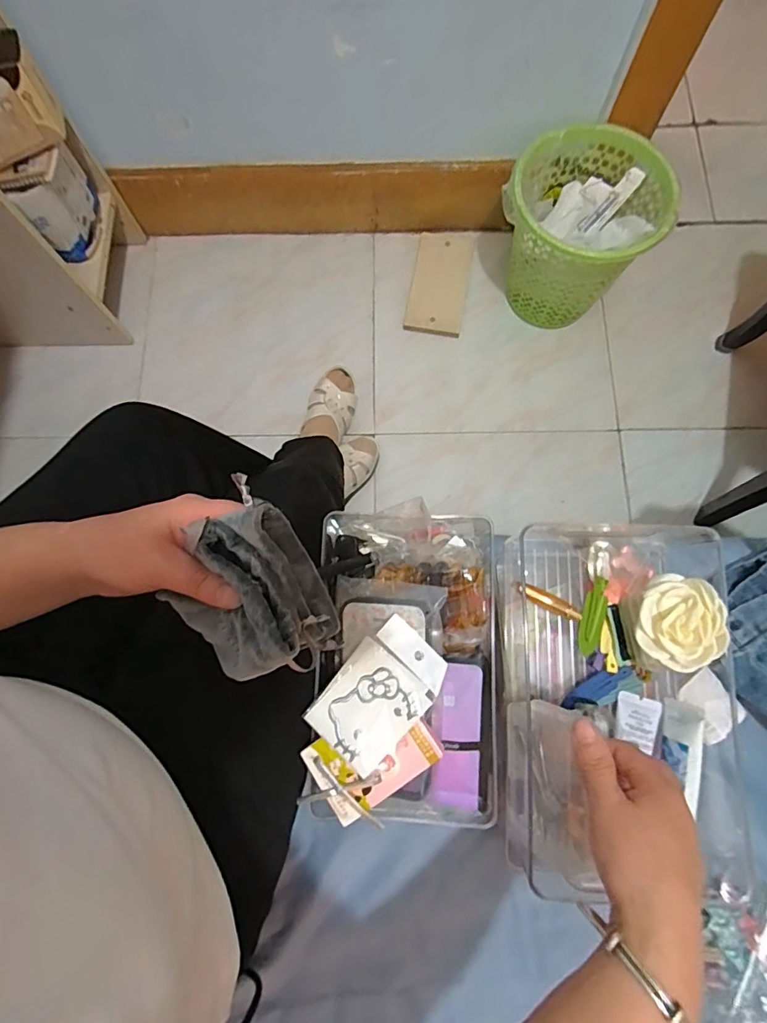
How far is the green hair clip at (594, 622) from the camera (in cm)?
41.7
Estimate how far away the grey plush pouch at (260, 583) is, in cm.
29.9
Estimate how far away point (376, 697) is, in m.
0.389
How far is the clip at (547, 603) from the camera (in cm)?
42.6
